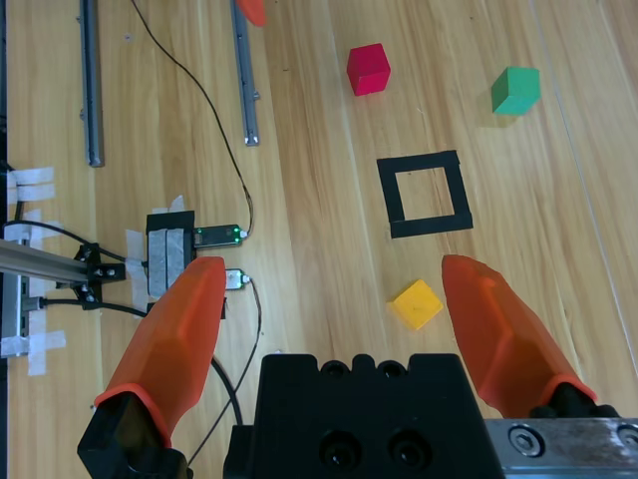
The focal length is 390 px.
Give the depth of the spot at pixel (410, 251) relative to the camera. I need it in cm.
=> 46.6 cm.
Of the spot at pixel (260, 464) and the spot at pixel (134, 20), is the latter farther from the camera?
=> Yes.
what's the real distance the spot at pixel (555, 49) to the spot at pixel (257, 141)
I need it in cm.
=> 42.6 cm.
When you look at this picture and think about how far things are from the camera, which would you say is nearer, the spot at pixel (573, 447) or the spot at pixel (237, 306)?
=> The spot at pixel (573, 447).
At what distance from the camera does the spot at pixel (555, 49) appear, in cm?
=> 52.7 cm.
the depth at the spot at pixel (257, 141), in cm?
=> 47.4 cm.
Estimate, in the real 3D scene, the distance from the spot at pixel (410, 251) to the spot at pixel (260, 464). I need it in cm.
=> 42.2 cm.
